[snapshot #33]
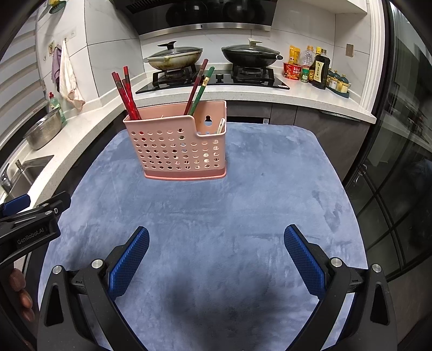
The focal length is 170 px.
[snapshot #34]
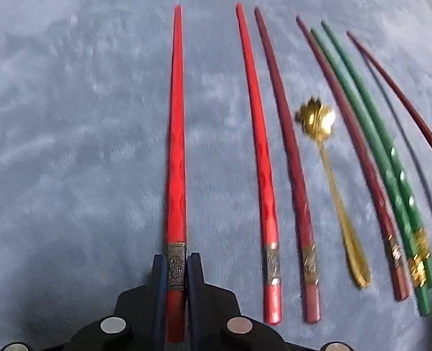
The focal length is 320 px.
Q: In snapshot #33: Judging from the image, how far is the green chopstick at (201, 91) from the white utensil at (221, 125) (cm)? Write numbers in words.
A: seven centimetres
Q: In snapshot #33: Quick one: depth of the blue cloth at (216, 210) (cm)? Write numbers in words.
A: thirty centimetres
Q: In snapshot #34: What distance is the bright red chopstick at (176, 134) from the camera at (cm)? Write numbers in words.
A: eighteen centimetres
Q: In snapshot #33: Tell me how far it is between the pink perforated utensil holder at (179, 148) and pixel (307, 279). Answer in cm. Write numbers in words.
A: twenty-eight centimetres
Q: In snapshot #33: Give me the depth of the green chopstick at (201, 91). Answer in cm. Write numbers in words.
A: twenty-six centimetres
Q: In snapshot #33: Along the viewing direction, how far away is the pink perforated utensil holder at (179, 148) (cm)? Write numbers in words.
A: twenty-nine centimetres
